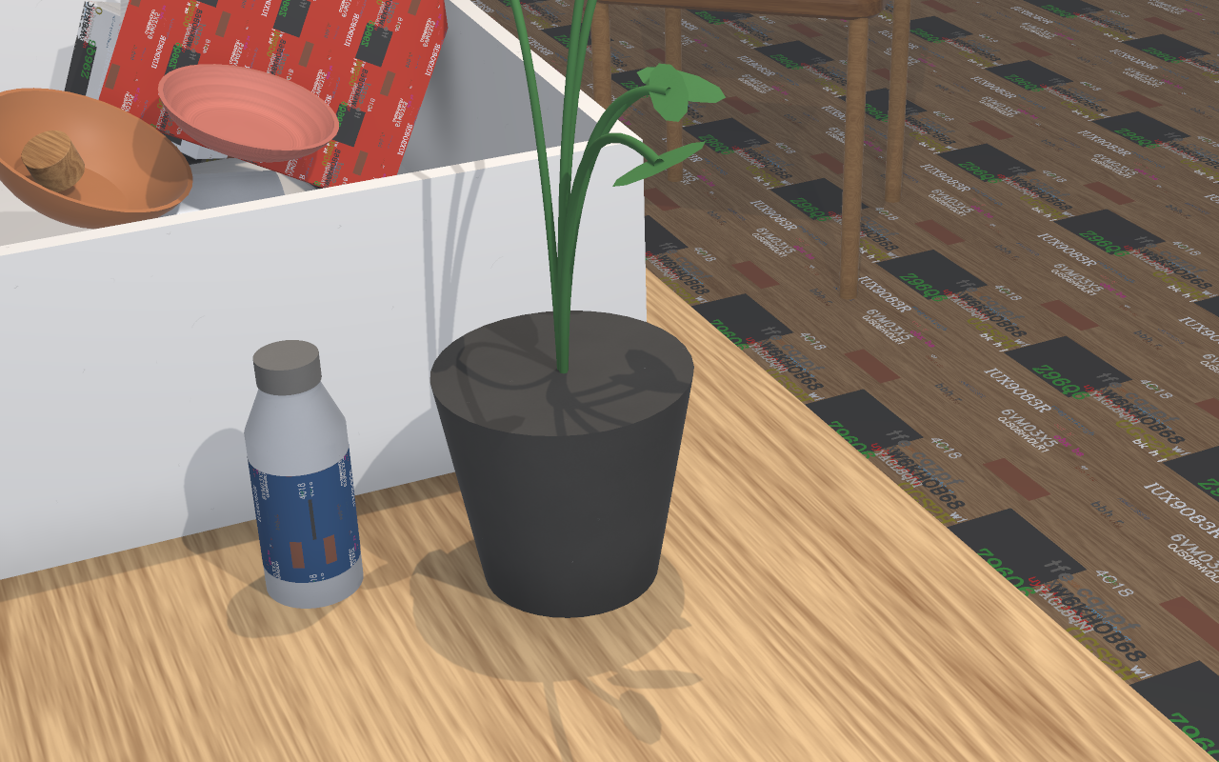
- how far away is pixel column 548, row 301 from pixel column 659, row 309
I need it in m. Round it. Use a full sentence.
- The segment joining pixel column 659, row 309 and pixel column 548, row 301 has a length of 0.20 m.
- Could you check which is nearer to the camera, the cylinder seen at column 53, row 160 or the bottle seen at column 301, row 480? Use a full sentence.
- Of the cylinder seen at column 53, row 160 and the bottle seen at column 301, row 480, the camera is closer to the bottle.
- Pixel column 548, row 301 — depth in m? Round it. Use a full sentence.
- The camera sees pixel column 548, row 301 at a depth of 0.95 m.
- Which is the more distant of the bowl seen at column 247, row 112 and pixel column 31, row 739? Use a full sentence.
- Of the bowl seen at column 247, row 112 and pixel column 31, row 739, the one sitting further away is the bowl seen at column 247, row 112.
